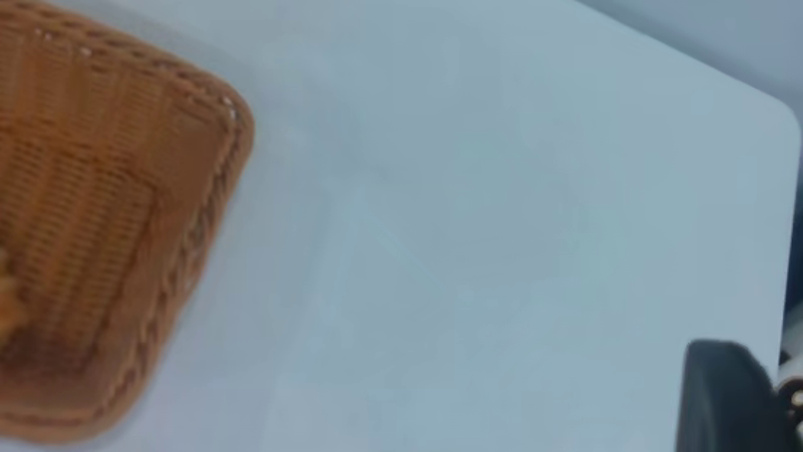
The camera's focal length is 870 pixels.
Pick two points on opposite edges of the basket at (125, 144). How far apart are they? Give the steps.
True span ≈ 19.4 cm
Opposite edges: (126, 36), (126, 410)
Span in the image = 410 − 36 = 374 px
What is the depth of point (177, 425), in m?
0.494
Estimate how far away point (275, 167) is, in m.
0.565
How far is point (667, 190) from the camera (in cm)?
67.5
